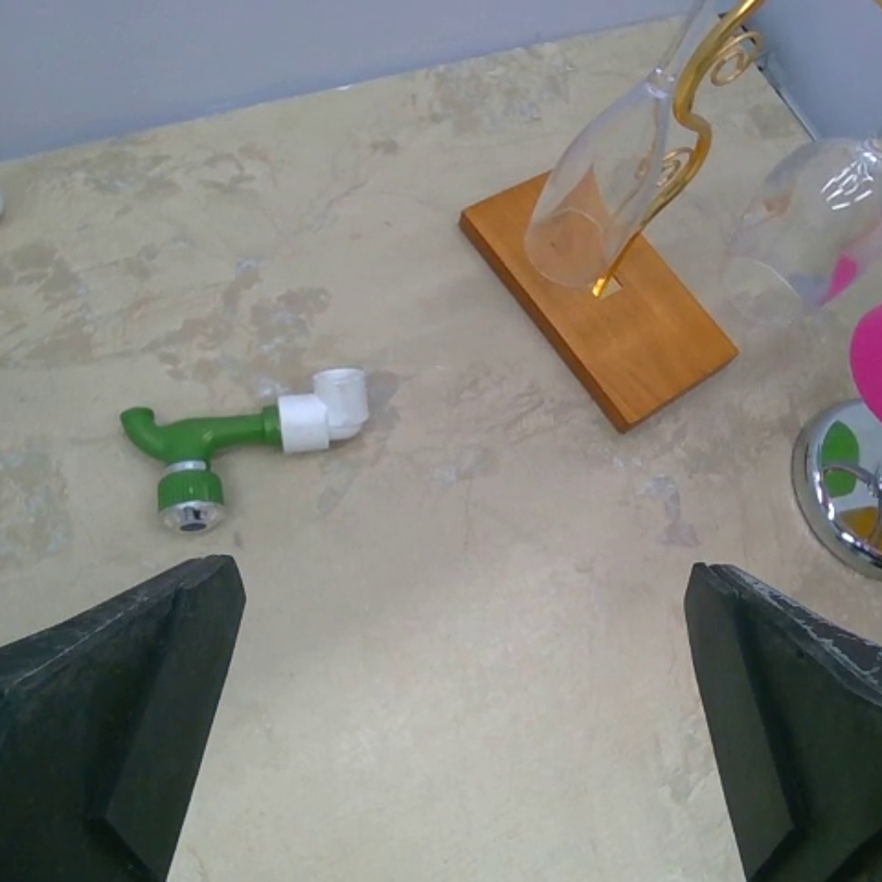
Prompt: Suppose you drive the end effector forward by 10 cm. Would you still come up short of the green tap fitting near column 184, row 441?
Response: yep

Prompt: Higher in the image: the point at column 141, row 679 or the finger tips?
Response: the finger tips

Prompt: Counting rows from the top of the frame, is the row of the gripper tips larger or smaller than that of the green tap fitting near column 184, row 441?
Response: larger

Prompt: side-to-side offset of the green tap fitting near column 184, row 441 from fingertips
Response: 187 mm to the left

